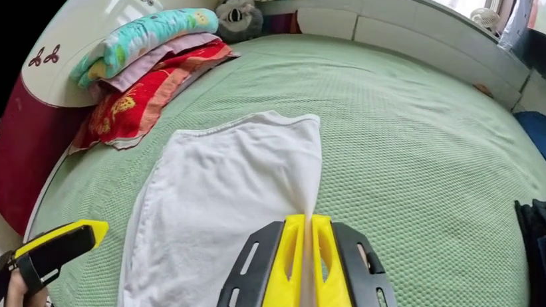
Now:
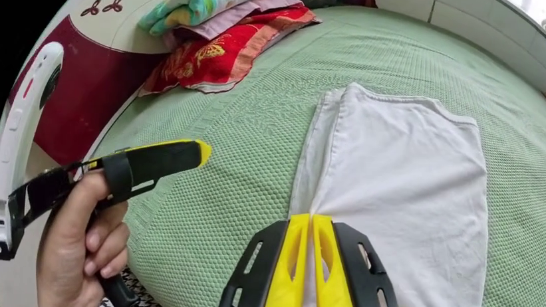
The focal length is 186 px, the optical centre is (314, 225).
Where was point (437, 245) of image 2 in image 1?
hidden
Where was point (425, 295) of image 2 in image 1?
out of view
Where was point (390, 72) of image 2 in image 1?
[289, 98]
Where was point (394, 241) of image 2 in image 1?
hidden
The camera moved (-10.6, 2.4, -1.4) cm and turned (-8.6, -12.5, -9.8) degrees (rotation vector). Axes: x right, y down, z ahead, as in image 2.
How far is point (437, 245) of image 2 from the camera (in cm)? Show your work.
Same point in image 1: hidden, so can't triangulate
Depth by eye ≈ 20.7 cm
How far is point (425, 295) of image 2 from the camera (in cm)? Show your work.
Same point in image 1: out of view, so can't triangulate
Depth by eye ≈ 19.2 cm
